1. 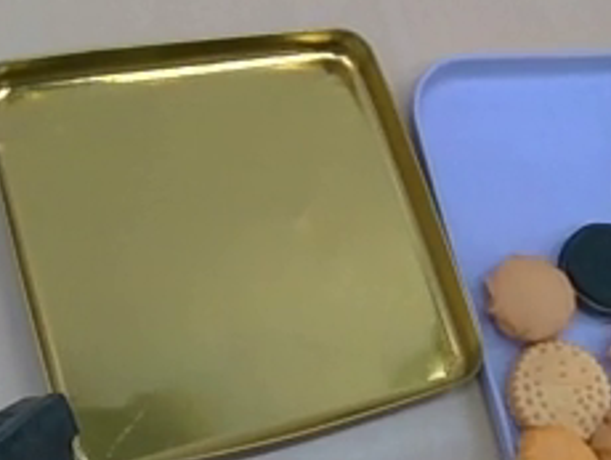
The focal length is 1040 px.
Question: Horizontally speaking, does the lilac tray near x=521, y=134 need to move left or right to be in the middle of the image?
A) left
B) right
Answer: A

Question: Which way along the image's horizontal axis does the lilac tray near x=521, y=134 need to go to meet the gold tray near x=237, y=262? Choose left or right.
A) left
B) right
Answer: A

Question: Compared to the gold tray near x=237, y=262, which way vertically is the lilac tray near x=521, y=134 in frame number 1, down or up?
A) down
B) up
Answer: B

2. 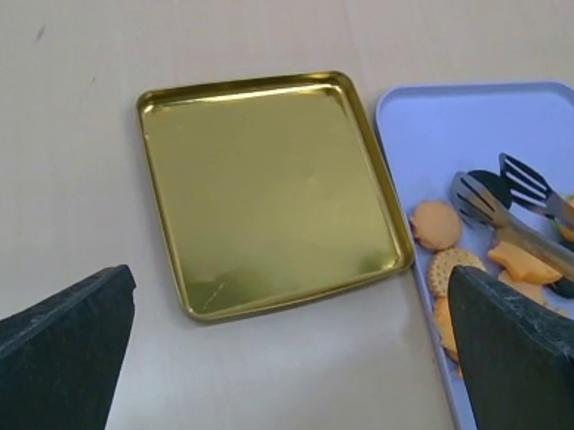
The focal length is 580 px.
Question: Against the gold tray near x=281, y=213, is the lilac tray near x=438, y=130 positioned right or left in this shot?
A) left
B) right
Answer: B

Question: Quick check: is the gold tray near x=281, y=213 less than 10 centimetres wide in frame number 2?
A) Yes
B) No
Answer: B

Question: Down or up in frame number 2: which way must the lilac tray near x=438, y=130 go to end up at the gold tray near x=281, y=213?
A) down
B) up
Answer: A

